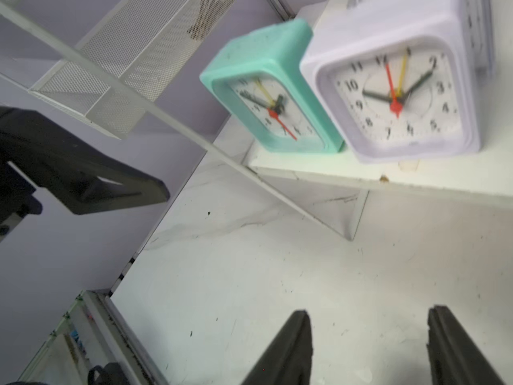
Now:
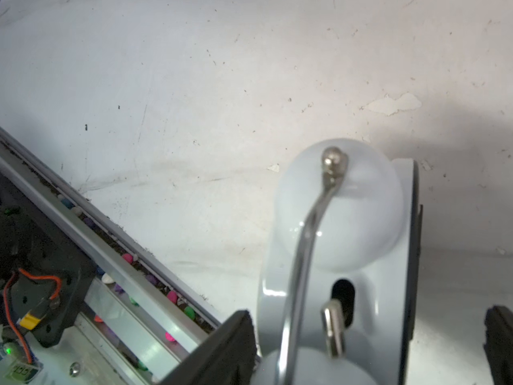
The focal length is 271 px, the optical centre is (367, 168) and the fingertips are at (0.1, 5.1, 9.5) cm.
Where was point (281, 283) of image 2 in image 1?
out of view
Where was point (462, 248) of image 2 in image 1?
out of view
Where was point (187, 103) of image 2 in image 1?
[264, 320]
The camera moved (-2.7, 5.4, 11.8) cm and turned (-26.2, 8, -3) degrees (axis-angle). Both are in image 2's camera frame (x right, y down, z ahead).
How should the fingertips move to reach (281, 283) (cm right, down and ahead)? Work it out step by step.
Match in image 1: out of view, so can't triangulate
Depth by eye ≈ 7.8 cm
Right of the camera ≈ -2.5 cm
Down from the camera ≈ 3.1 cm
From the fingertips = (right, down, depth) − fingertips = (-2.5, 3.1, 7.8) − (0.1, 5.1, 9.5) = (-2.6, -2.0, -1.7) cm
If I closed now, would that point be between the fingertips? no
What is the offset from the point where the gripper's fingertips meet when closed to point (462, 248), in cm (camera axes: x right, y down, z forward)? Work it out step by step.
Match in image 1: out of view, so can't triangulate
Depth by eye ≈ 14.9 cm
Right of the camera ≈ 5.2 cm
Down from the camera ≈ 4.1 cm
From the fingertips = (right, down, depth) − fingertips = (5.2, 4.1, 14.9) − (0.1, 5.1, 9.5) = (5.1, -1.0, 5.4) cm
If I closed now, would that point be between the fingertips? no
